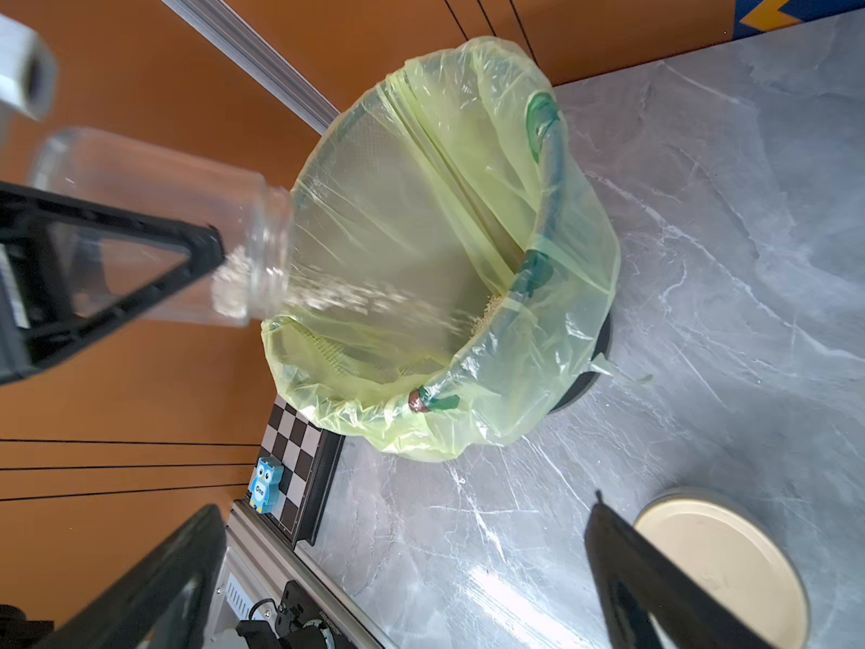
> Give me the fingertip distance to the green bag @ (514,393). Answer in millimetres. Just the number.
101
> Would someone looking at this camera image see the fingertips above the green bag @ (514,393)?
no
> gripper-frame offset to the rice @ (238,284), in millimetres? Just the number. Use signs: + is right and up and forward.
-91, 15, 119
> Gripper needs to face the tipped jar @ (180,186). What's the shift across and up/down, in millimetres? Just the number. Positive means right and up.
-113, 61
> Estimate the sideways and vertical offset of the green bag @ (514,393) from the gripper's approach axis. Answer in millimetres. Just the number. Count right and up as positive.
53, -24
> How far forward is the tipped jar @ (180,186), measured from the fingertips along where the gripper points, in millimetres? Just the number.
126
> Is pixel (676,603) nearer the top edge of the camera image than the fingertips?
no
